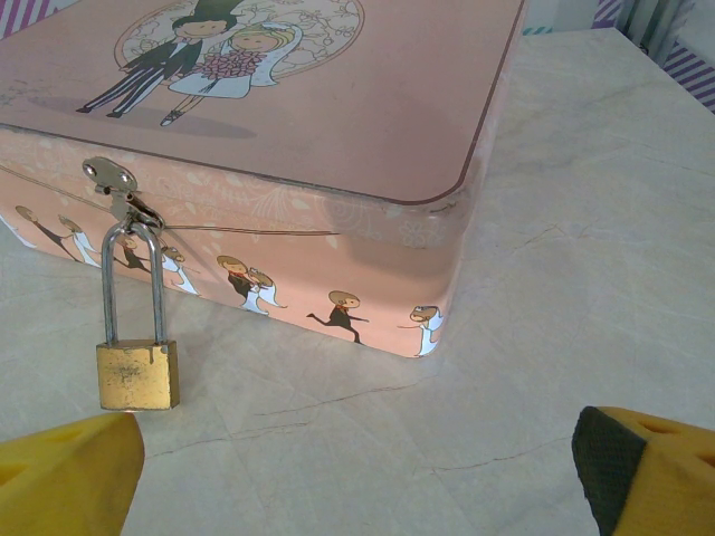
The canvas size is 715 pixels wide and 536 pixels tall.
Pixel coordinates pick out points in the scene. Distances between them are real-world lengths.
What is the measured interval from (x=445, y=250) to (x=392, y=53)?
0.10 meters

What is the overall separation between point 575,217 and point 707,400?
105mm

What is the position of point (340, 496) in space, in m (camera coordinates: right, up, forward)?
(-0.004, -0.079, 0.152)

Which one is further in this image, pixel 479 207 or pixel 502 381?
pixel 479 207

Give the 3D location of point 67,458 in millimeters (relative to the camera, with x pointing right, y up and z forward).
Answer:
(-47, -31, 71)

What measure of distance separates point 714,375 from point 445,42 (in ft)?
0.57

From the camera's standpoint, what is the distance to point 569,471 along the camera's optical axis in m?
0.15

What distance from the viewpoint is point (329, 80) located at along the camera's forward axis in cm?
17.0

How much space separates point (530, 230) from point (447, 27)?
0.11 m

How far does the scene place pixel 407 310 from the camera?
0.524 ft

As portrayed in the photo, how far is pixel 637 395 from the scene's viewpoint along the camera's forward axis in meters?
0.17

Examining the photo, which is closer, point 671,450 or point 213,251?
point 671,450

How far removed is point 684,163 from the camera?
0.848ft

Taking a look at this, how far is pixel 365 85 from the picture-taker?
0.17m

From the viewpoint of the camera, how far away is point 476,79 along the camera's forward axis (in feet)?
0.54

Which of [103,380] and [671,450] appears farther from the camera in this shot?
[103,380]

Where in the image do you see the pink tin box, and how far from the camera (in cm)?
(336, 145), 14.2 cm

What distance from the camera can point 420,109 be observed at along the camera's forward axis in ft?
0.50
